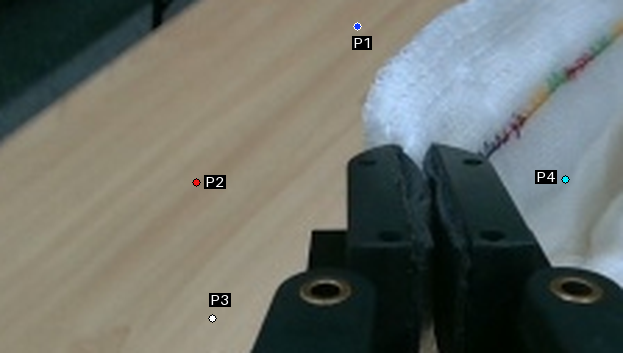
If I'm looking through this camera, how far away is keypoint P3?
I'd estimate 27.7 cm.
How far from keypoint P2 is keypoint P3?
Just about 9.0 cm.
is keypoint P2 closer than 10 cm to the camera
Nope
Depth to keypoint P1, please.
Its depth is about 40.5 cm.
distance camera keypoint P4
Roughly 13.6 cm.
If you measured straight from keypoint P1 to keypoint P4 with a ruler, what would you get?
About 28.8 cm apart.
